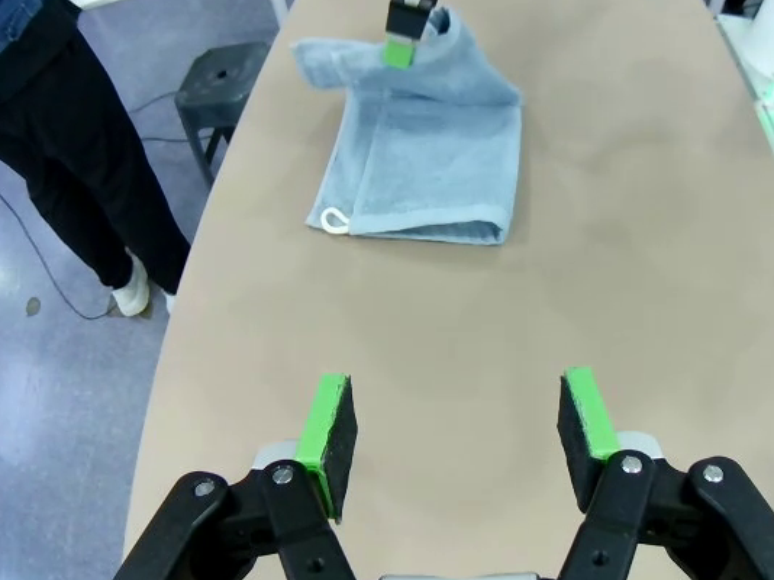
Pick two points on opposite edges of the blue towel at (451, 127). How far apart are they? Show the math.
Physical size: about 18.4 cm
Opposite edges: (339, 136), (521, 122)
Size in pixels = sqrt((521 - 339)^2 + (136 - 122)^2) = 183 px
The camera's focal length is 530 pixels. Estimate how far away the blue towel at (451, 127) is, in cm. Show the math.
Depth = focal length * physical size / size in pixels = 530 * 18.4 / 183 = 53.3 cm
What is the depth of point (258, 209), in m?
0.484
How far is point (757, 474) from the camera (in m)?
0.336
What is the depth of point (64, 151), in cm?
80.0
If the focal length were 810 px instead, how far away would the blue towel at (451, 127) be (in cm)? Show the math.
Depth = focal length * physical size / size in pixels = 810 * 18.4 / 183 = 81.4 cm
